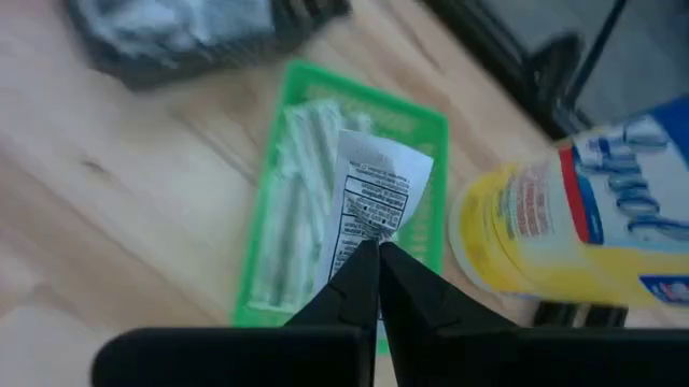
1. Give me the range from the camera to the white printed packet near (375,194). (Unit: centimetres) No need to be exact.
That's 11 centimetres.
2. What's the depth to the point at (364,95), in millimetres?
It's roughly 246 millimetres from the lens.
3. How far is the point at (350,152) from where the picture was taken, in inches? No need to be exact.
The camera is 4 inches from the point at (350,152).
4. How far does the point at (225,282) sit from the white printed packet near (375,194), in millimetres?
Around 139 millimetres, point to point.
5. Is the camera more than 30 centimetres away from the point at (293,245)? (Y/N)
N.
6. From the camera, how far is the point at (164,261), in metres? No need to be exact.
The point at (164,261) sits about 0.20 metres away.
